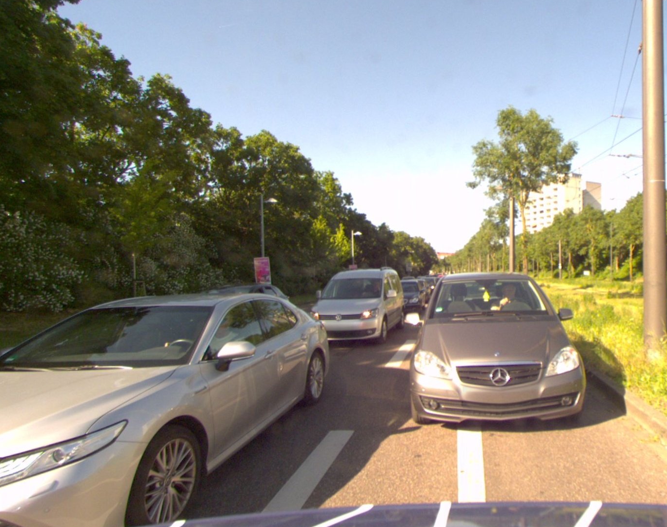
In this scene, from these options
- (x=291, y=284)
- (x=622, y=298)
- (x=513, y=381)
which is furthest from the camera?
(x=291, y=284)

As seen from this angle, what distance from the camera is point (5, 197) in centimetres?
1989

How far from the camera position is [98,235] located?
22.9m

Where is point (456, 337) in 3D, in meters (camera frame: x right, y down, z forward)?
(1.30, 0.78, 4.44)

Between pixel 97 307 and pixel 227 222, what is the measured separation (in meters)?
11.7

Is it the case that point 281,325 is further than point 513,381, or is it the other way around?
point 281,325

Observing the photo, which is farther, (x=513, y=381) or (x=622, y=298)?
(x=622, y=298)

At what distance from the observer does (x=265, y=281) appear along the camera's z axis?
26786 mm

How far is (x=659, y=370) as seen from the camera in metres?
4.98

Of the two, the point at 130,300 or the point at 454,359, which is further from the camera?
the point at 130,300

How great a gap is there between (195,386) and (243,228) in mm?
30069

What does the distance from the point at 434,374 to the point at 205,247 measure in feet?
89.0

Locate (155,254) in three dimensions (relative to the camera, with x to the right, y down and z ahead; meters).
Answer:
(-8.30, -0.39, 25.25)

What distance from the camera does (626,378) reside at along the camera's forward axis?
500cm

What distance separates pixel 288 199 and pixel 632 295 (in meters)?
22.1

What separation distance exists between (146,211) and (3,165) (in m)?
8.03

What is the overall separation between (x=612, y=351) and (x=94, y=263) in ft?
69.5

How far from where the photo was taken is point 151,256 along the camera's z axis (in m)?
25.1

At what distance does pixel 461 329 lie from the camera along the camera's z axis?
4.73 m

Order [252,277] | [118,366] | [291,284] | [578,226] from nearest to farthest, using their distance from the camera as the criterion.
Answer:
[118,366], [252,277], [291,284], [578,226]

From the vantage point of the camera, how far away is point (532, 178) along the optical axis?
57.0 feet

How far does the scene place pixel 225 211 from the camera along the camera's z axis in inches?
1275

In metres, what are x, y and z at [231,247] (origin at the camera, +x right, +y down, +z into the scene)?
(-5.85, -0.98, 30.64)
